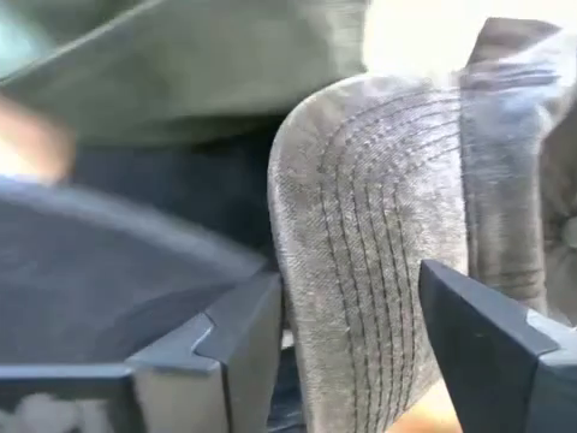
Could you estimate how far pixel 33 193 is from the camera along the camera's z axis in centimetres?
11.4

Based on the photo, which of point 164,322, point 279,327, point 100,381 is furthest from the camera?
point 164,322

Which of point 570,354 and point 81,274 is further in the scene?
point 81,274

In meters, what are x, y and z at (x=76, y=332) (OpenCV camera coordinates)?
(-0.061, 0.034, 0.118)

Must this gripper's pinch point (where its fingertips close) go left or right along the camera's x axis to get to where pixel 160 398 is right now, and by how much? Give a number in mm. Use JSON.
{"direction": "left", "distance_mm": 33}

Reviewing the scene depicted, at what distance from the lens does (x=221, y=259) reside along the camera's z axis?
0.361 ft

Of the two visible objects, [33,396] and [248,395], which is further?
[248,395]

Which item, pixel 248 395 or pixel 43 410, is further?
pixel 248 395

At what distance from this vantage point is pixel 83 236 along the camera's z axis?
4.53 inches

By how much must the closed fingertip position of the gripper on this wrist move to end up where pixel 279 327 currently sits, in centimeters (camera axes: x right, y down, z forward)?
(-2.3, 0.7, -1.7)

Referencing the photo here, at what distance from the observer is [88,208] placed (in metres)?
0.114

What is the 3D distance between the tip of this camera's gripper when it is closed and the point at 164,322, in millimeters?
59

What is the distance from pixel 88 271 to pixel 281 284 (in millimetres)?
58

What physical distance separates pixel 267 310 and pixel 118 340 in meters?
0.062

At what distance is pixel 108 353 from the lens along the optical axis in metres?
0.117

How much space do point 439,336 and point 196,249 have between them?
0.068 m

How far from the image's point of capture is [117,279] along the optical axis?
11.7 centimetres

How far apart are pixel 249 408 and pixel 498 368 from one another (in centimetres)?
4.4

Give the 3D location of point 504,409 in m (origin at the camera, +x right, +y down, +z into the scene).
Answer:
(0.038, 0.034, 0.064)

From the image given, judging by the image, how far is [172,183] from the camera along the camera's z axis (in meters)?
0.150

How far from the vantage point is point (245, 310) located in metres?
0.074

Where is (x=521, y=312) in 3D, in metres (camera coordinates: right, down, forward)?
(0.044, 0.018, 0.070)

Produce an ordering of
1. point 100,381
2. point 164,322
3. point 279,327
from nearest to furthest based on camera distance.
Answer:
point 100,381
point 279,327
point 164,322

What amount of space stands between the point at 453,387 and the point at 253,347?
0.047 metres

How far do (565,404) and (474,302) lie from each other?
1.04 inches

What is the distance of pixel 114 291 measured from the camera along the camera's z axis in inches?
4.62
